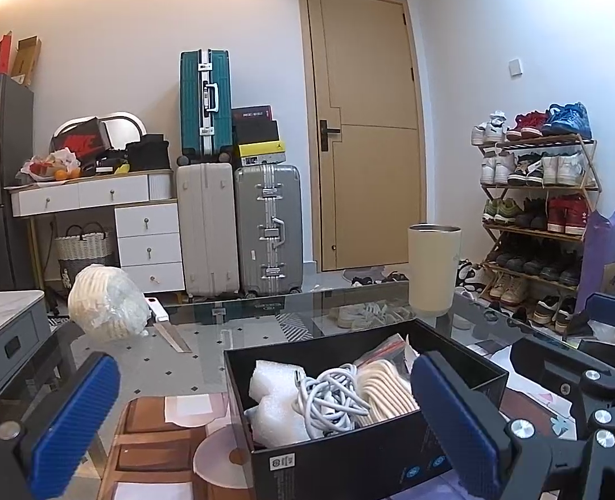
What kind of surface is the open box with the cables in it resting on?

It is resting on a glass-topped table.

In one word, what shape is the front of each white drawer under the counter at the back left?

Rectangular

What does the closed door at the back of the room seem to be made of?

The door seems to be made of light-coloured wood.

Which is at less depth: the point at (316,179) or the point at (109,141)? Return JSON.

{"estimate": "point at (109,141)"}

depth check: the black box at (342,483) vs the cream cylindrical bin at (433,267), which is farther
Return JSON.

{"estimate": "cream cylindrical bin"}

